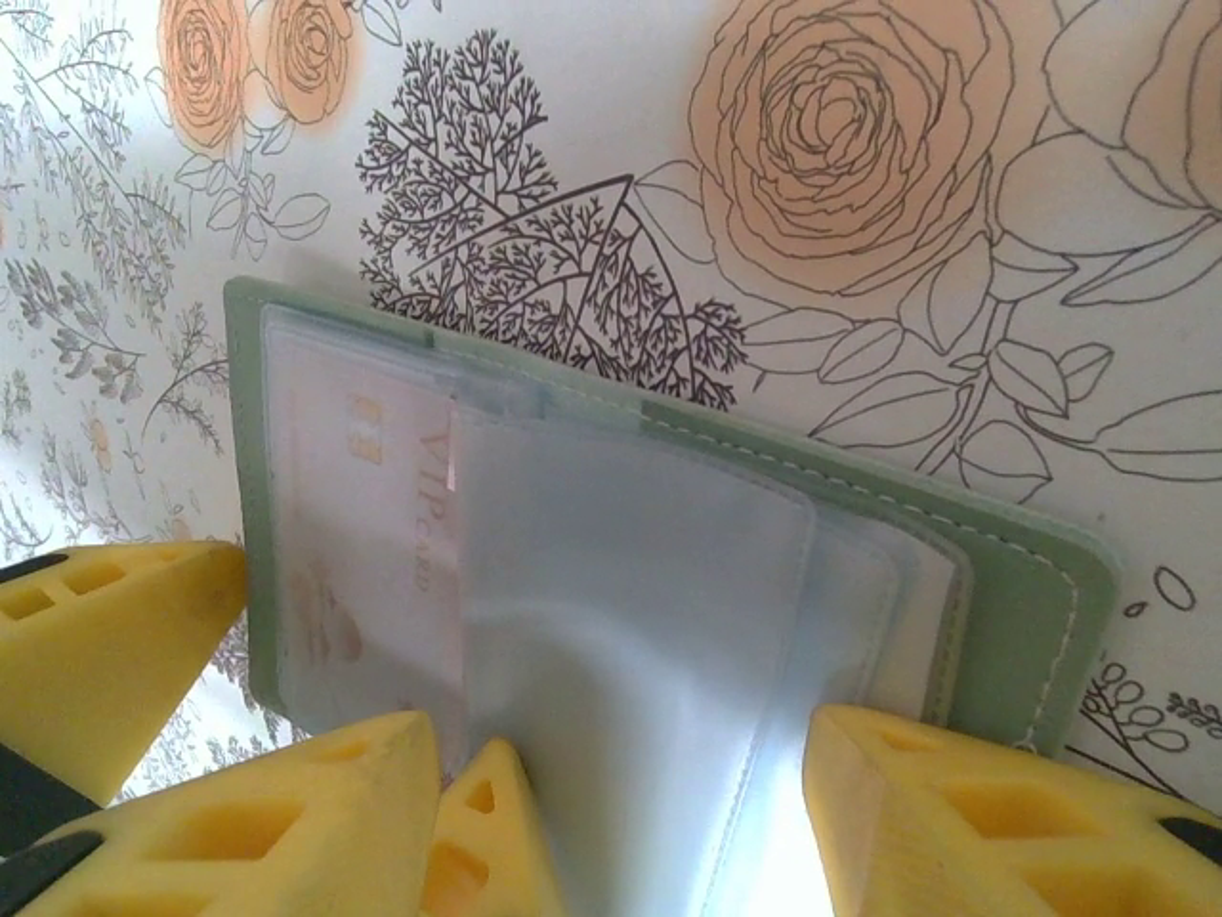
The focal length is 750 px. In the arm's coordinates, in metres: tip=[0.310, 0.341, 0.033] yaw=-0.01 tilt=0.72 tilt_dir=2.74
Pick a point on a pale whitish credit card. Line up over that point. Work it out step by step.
Pale whitish credit card: at (358, 434)
Spot straight below the gripper: (693, 693)
Gap right in the image: about -0.067 m
Gap up in the image: about 0.032 m
Image right, in the arm's axes = (cos(yaw), sin(yaw)) = (cos(-0.01), sin(-0.01)) = (1.000, -0.010)
Image up, in the arm's axes = (-sin(yaw), cos(yaw)) = (0.010, 1.000)
Move = gap right * image right + gap up * image up = -0.067 * (1.000, -0.010) + 0.032 * (0.010, 1.000) = (-0.067, 0.033) m
Goal = tip + move = (0.310, 0.341) + (-0.067, 0.033) = (0.243, 0.374) m
Distance to move = sqrt((-0.067)^2 + 0.033^2) = 0.075 m
Lined up before the move (within 0.02 m)? 0.075 >= 0.02, so no
